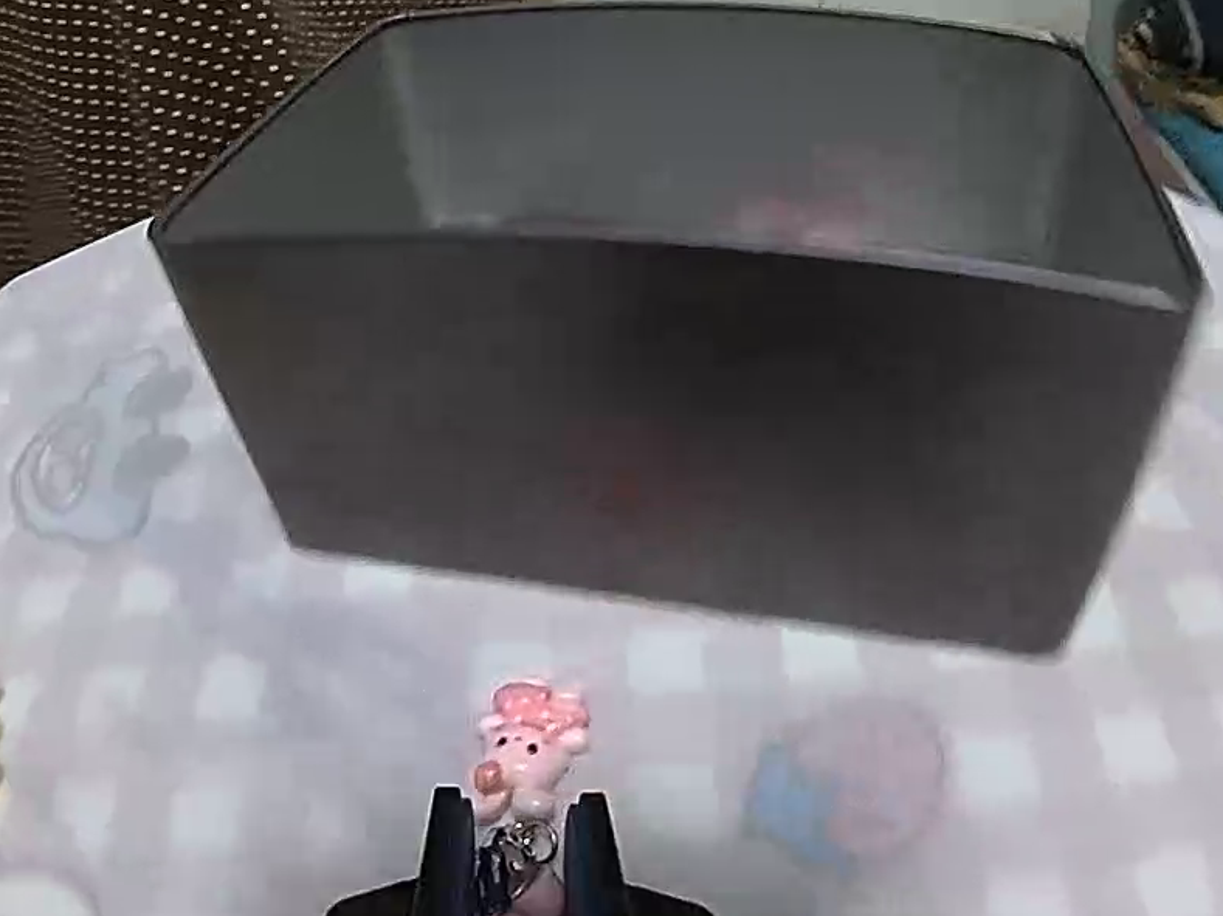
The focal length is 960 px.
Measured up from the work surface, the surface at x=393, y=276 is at 0.06 meters.
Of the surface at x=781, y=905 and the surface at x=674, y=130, the surface at x=674, y=130 is higher.
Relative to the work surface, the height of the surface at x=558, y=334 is 0.05 meters.
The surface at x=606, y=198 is 0.02 meters above the work surface.
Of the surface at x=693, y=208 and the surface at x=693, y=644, the surface at x=693, y=208 is higher.
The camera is 0.12 meters above the work surface.
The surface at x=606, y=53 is 0.06 meters above the work surface.
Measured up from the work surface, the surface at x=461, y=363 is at 0.05 meters.
